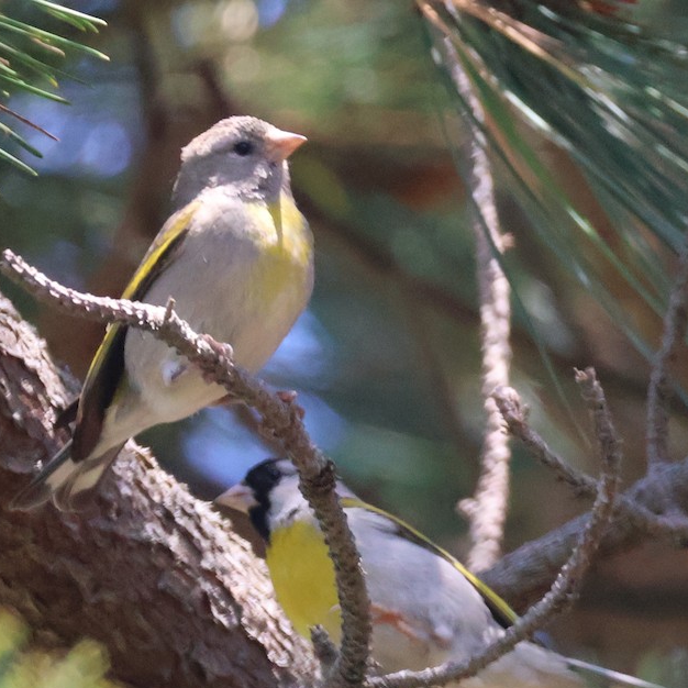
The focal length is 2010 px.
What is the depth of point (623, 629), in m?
0.522
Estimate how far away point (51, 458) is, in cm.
37.5
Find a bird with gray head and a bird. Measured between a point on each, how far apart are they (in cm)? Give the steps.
Bird with gray head: at (212, 293), depth ≈ 40.4 cm
Bird: at (425, 606), depth ≈ 45.3 cm
Difference in the image plane ≈ 8.0 cm
Depth difference = 45.3 - 40.4 = 4.9 cm
Distance = √(difference in the image plane² + depth difference²) = √(8.0² + 4.9²) = 9.4 cm
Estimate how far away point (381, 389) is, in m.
0.591
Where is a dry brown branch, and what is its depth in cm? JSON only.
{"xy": [492, 330], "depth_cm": 42.5}
